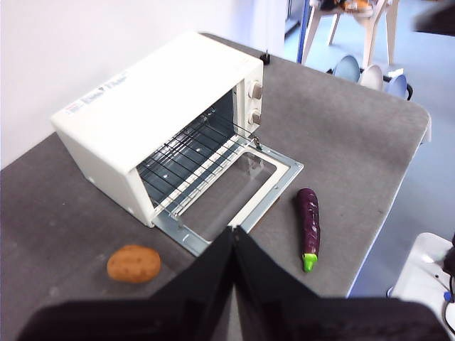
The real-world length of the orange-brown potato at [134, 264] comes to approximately 9 cm.
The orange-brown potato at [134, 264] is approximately 6 cm in width.
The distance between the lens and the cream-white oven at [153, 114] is 55 cm.
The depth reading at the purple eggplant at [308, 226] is 61 cm.
